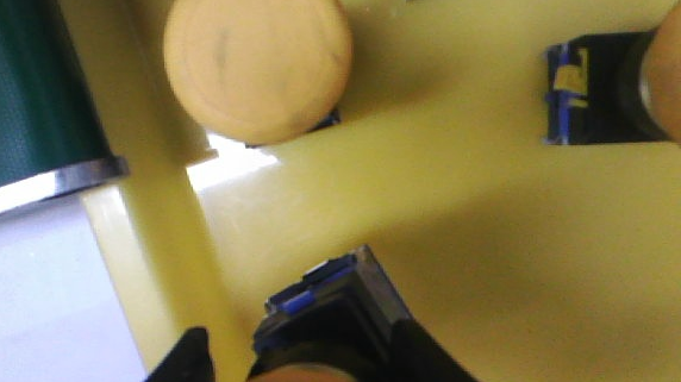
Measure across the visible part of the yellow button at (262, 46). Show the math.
True size ≈ 3.8 cm
Edges: (174, 91), (341, 7)
Size in the image = sqrt((341 - 174)^2 + (91 - 7)^2) = 187 px
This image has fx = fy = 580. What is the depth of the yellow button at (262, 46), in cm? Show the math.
Depth = focal length * true size / size in the image = 580 * 3.8 / 187 = 11.8 cm
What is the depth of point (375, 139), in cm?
19.2
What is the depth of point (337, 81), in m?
0.121
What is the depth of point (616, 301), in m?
0.195
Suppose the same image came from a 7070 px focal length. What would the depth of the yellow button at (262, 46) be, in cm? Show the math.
Depth = focal length * true size / size in the image = 7070 * 3.8 / 187 = 143.7 cm
